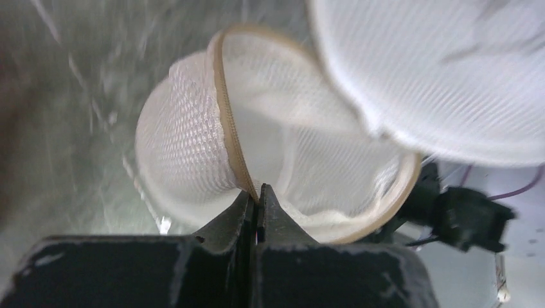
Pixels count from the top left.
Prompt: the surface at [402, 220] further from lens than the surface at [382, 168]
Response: yep

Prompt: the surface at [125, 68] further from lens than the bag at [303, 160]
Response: yep

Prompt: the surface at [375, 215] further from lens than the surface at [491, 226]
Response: nope

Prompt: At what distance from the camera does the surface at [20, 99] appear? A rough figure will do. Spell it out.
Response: two hundred thirty-four millimetres

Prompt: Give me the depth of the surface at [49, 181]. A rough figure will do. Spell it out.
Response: two hundred fifty-two millimetres

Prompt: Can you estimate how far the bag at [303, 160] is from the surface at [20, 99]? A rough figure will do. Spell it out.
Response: two hundred forty-five millimetres

